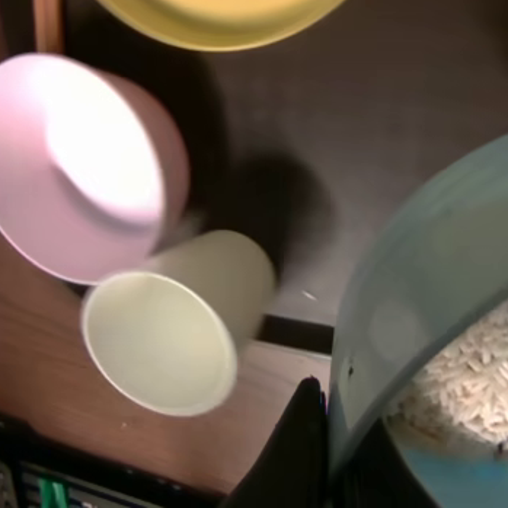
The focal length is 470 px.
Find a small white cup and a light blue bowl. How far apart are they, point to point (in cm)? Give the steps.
Small white cup: pixel (171, 312), depth ≈ 23.8 cm
Light blue bowl: pixel (483, 201), depth ≈ 8.7 cm
Difference in the image plane ≈ 11.5 cm
Depth difference = 23.8 - 8.7 = 15.1 cm
Distance = √(difference in the image plane² + depth difference²) = √(11.5² + 15.1²) = 19.0 cm
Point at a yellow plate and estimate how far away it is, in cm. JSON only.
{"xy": [176, 12], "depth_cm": 23.8}
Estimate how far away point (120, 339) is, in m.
0.228
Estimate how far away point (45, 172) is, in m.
0.280
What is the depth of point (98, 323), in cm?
22.2
